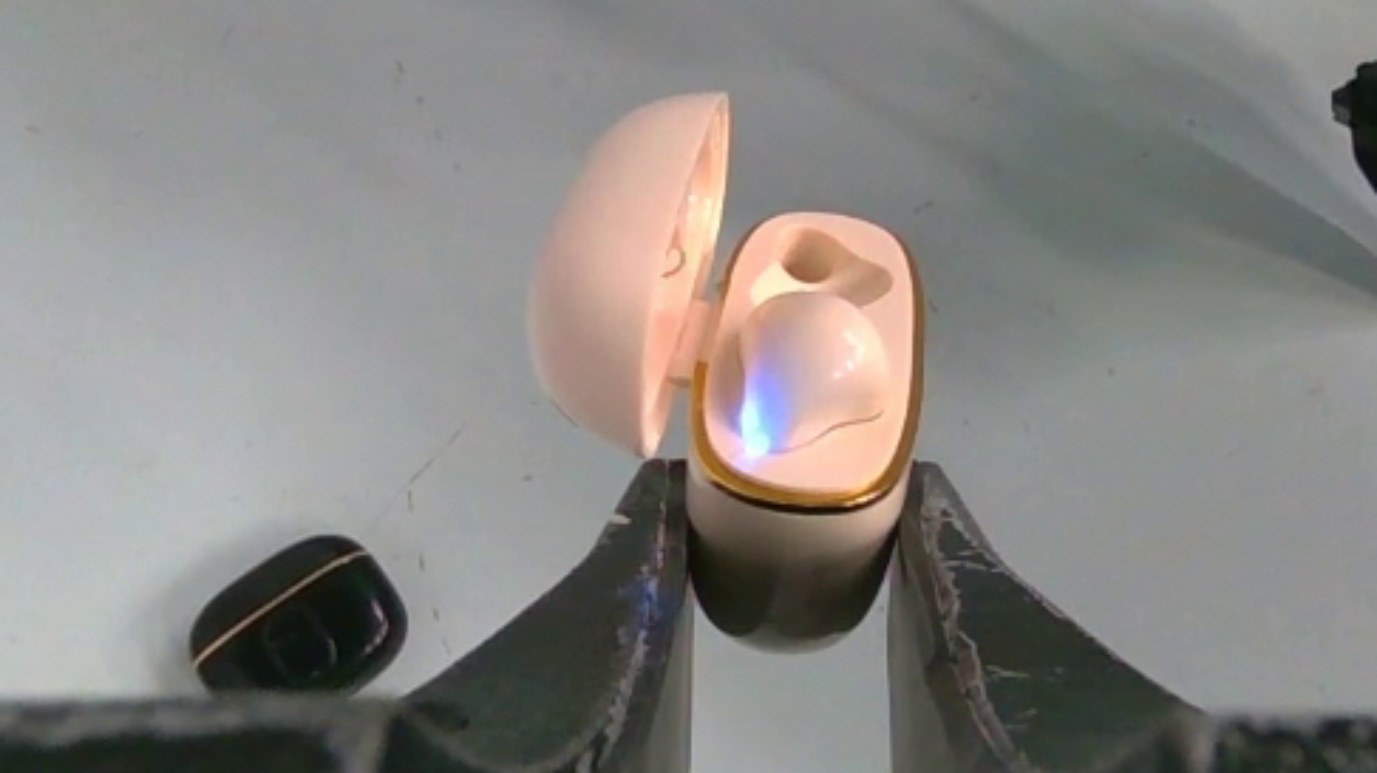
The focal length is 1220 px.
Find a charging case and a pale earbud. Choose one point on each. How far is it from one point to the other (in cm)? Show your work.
Charging case: at (641, 335), depth ≈ 11.6 cm
Pale earbud: at (808, 341), depth ≈ 11.3 cm
Difference in the image plane ≈ 1.6 cm
Depth difference = 11.6 - 11.3 = 0.3 cm
Total distance = √(difference in the image plane² + depth difference²) = √(1.6² + 0.3²) = 1.6 cm
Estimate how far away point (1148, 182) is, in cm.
43.5
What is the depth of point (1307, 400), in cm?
40.5
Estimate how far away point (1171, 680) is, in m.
0.364
